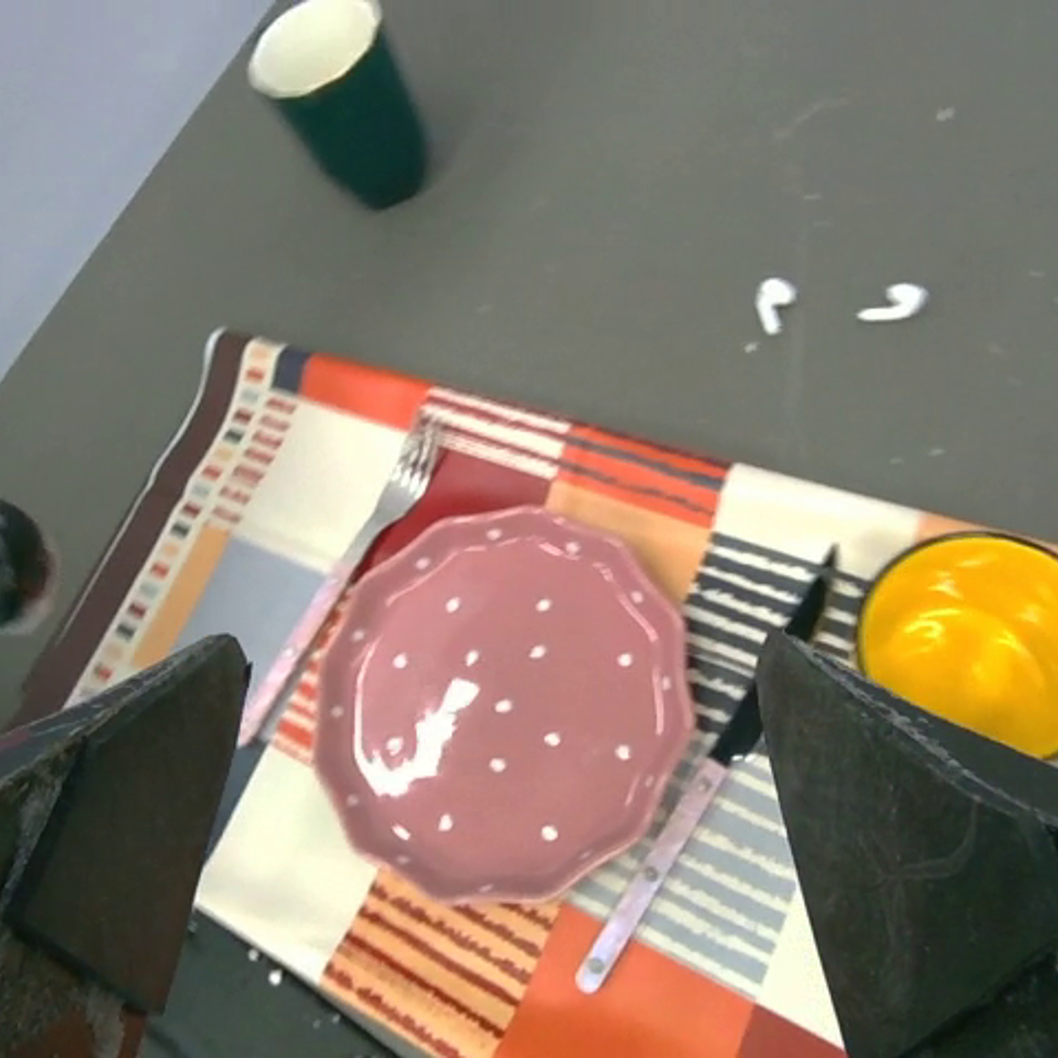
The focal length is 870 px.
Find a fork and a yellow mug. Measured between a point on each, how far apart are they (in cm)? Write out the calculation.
Fork: at (413, 472), depth ~ 50.7 cm
Yellow mug: at (986, 629), depth ~ 37.8 cm
Offset across the image ~ 27.9 cm
Depth offset = 50.7 - 37.8 = 12.9 cm
Distance = sqrt(offset across the image**2 + depth offset**2) = sqrt(27.9**2 + 12.9**2) = 30.7 cm
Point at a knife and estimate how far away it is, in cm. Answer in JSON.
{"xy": [739, 737], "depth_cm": 39.9}
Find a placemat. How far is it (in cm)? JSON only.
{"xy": [274, 468], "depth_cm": 54.3}
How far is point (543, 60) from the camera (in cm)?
61.7
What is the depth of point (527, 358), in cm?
52.2
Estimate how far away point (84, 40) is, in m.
0.67
